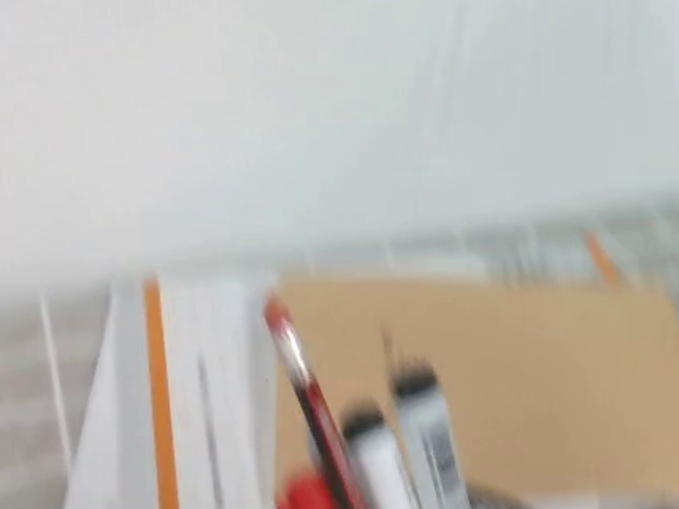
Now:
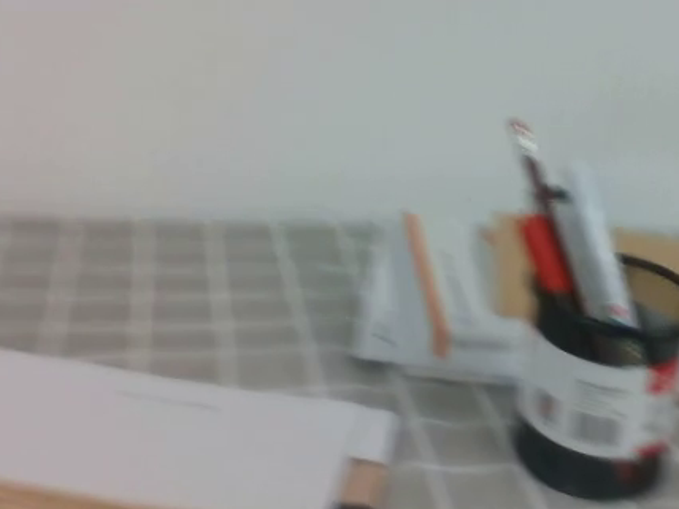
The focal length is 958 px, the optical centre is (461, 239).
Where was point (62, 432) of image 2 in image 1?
out of view
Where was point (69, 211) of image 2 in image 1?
out of view
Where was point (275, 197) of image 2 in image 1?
out of view
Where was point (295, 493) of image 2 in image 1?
out of view
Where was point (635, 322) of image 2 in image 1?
out of view
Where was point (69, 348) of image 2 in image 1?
out of view
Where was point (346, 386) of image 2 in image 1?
out of view
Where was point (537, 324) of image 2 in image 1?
out of view
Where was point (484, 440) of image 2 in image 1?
out of view
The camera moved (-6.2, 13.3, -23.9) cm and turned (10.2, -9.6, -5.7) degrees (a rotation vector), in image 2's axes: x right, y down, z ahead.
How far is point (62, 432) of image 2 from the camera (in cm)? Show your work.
In image 1: out of view, so can't triangulate
Depth ≈ 49.1 cm
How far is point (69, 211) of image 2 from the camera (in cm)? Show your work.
In image 1: out of view, so can't triangulate
Depth ≈ 73.5 cm
